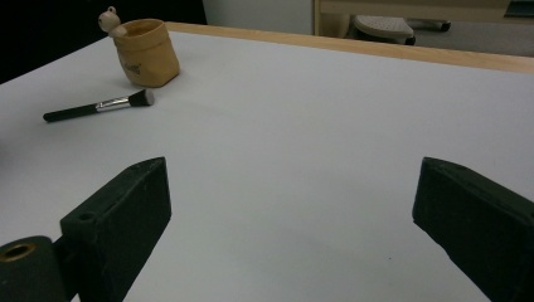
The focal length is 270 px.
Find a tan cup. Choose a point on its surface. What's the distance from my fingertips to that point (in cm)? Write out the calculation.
Where the fingertips would meet: at (288, 166), depth ~ 11.2 cm
Tan cup: at (145, 50), depth ~ 36.9 cm
Ahead = object depth - fingertip depth = 36.9 - 11.2 = 25.7 cm
Right of the fingertips ~ -17.3 cm
Down from the fingertips ~ -14.2 cm
Total distance = sqrt(ahead**2 + right**2 + down**2) = sqrt(25.7**2 + (-17.3)**2 + (-14.2)**2) = 34.1 cm
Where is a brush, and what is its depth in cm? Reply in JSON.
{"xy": [141, 98], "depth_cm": 36.3}
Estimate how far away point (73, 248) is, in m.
0.06
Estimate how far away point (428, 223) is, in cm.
8.4
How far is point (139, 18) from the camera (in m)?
1.27
